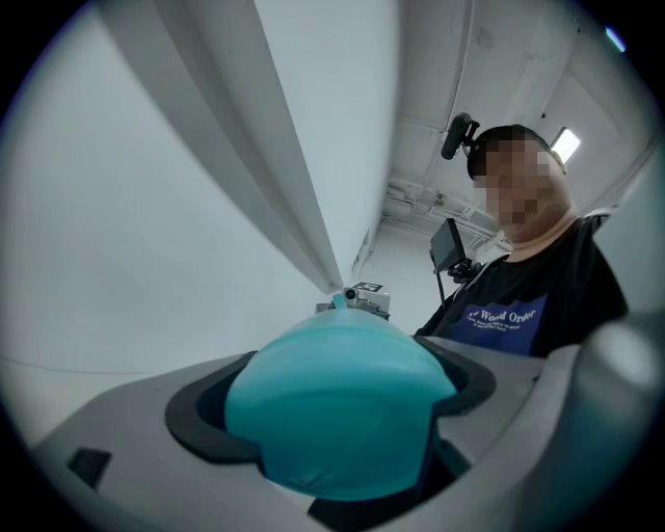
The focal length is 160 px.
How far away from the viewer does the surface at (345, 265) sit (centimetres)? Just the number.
131.5

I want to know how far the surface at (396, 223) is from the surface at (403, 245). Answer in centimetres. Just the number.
44.9

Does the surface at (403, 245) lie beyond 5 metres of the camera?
No

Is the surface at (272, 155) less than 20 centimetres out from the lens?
No

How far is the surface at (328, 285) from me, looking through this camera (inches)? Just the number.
67.8

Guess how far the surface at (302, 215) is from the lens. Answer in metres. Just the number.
0.646

